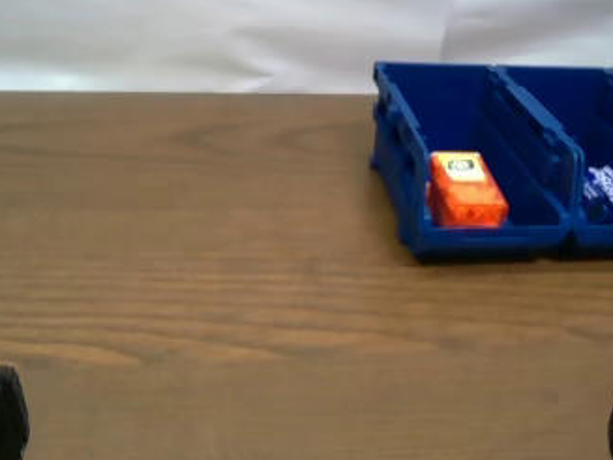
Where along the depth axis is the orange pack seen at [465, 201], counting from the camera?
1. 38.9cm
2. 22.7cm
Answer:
1.
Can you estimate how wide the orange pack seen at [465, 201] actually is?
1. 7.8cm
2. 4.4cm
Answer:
2.
